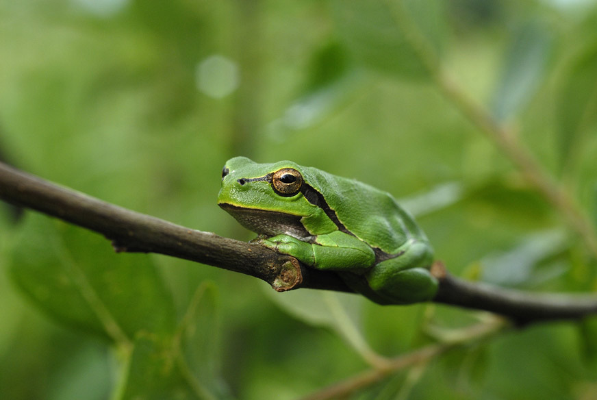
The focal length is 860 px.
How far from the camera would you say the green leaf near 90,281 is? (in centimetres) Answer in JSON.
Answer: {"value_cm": 17.6}
